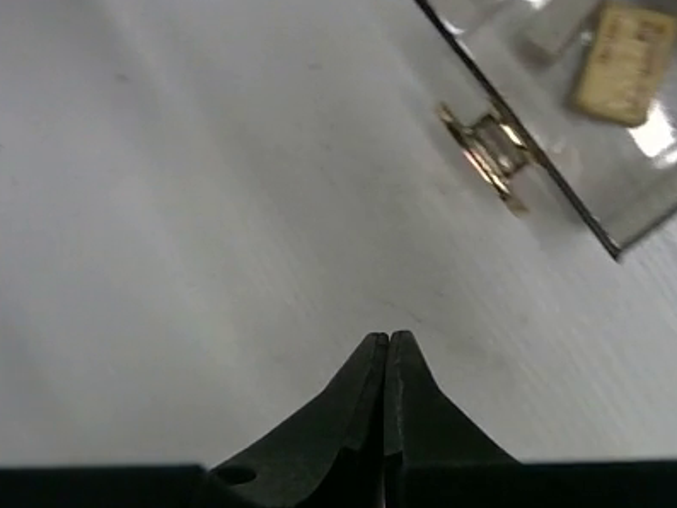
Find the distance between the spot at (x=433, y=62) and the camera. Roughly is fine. 225 mm
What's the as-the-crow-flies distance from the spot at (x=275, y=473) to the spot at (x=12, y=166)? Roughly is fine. 236 mm
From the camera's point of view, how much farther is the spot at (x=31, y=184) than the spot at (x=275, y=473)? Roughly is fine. 195 mm
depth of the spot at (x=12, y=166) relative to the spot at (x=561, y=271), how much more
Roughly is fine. 50 mm
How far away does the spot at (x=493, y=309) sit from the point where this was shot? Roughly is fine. 231 mm
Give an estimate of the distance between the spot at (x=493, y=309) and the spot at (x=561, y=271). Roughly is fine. 27 mm
